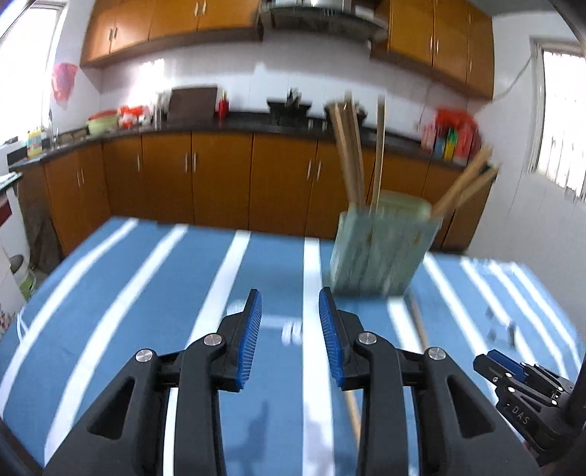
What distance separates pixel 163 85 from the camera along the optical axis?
4.746ft

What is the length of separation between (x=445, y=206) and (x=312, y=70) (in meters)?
1.779

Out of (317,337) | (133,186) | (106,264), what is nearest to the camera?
(317,337)

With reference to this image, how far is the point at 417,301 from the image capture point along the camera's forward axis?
1.103 feet

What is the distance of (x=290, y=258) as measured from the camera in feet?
1.332

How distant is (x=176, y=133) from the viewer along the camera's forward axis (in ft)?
3.866

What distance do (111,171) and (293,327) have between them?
5.642ft

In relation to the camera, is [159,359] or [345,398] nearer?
[159,359]

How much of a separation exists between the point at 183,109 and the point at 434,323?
79.25 inches

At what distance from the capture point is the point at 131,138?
3.784ft

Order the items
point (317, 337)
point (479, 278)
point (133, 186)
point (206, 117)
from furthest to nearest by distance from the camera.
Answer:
1. point (206, 117)
2. point (133, 186)
3. point (479, 278)
4. point (317, 337)

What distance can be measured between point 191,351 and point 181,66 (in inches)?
85.09

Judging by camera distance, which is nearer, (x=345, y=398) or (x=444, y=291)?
(x=345, y=398)

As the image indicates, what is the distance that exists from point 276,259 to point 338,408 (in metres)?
0.261

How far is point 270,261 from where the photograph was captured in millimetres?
390

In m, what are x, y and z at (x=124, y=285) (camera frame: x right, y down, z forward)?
(-0.255, 0.073, 0.280)

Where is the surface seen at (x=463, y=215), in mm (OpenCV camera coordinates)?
(1405, -181, 1534)

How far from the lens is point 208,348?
7.1 cm

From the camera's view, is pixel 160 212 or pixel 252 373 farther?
pixel 160 212

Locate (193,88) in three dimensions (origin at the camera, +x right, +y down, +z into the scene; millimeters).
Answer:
(-790, -1197, 1456)

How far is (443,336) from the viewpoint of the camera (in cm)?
27.2

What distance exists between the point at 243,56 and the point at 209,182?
1.099 metres

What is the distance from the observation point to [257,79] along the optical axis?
150.9 cm
